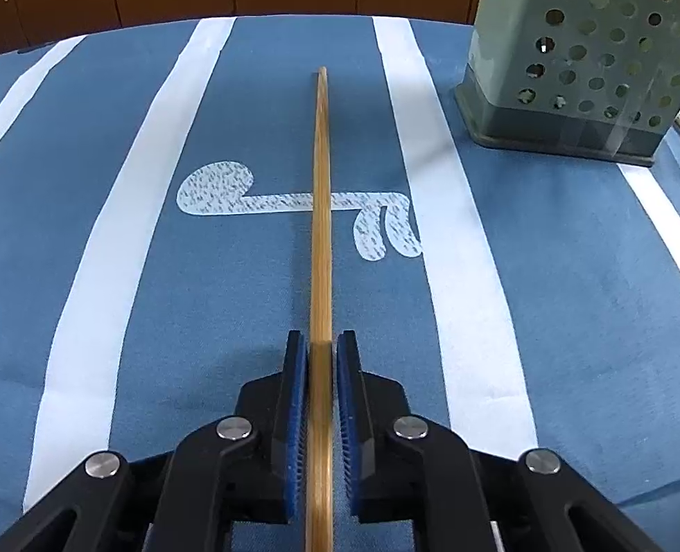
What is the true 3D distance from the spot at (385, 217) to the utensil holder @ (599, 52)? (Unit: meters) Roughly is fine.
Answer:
Approximately 0.13 m.
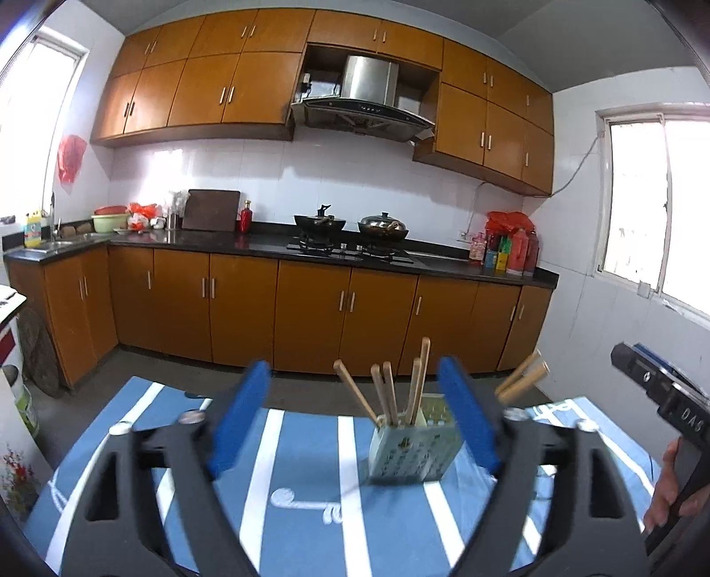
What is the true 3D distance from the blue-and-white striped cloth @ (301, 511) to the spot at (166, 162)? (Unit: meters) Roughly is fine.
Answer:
Approximately 2.25 m.
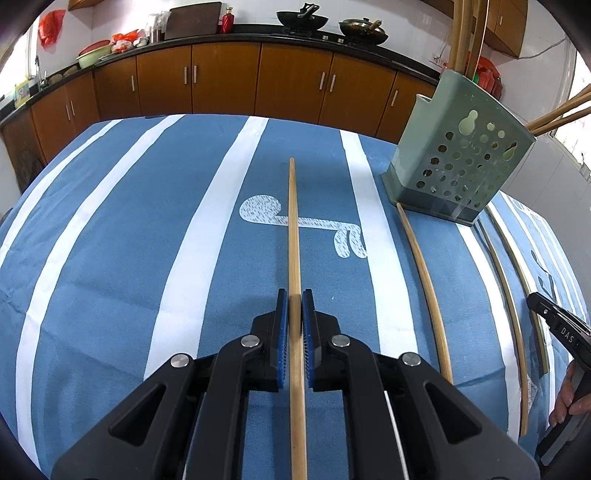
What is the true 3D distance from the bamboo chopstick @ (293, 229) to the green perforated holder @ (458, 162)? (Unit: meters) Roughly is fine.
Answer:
Approximately 0.16 m.
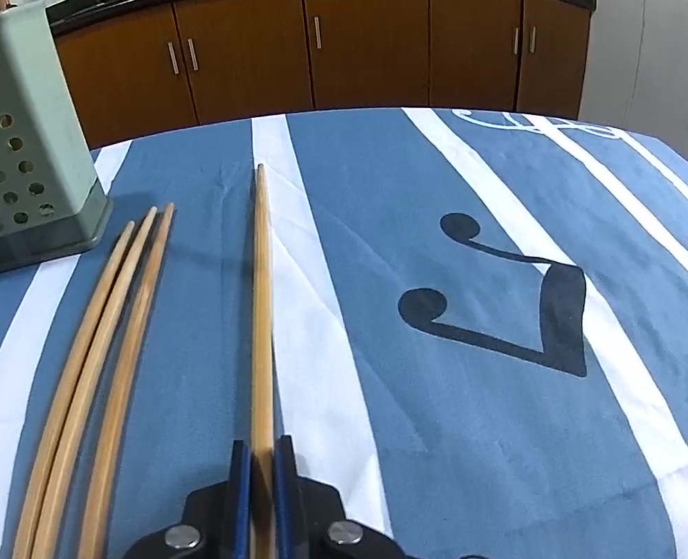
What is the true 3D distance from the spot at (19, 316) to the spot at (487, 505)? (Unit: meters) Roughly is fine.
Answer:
Approximately 0.22 m.
